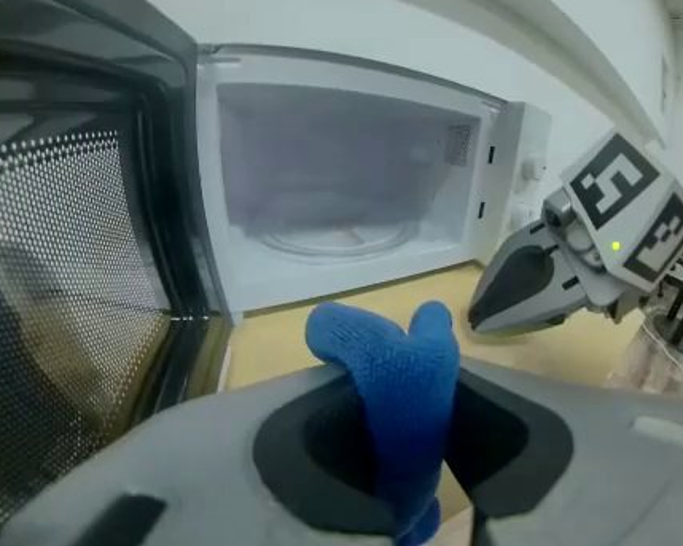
Question: How far away does point (319, 126) sit from the point where this was shot (m)? Leave out the unit.
Answer: 0.419

Question: From the camera's viewpoint, is point (497, 378) closer in than point (252, 94)?
Answer: yes

Question: Can you tell how far point (245, 81) is from the camera (m)? Leave out the unit.
Answer: 0.157

Question: depth from camera for point (252, 265)
(Unit: m) Leave out the unit.
Answer: 0.270

Question: Next, the distance between point (252, 94) and point (209, 156). (Unit: m) Leave out the unit.
Answer: 0.072

